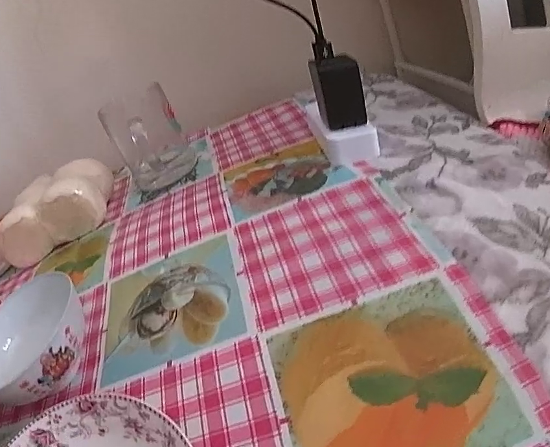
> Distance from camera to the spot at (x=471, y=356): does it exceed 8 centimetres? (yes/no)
yes
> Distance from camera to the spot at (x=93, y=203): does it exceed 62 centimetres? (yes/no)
no
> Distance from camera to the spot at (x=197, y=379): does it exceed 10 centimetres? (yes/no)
yes
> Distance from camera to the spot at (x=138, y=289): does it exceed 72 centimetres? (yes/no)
no
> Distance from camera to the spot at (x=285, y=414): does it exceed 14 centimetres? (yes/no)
yes
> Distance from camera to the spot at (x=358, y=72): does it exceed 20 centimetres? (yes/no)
yes
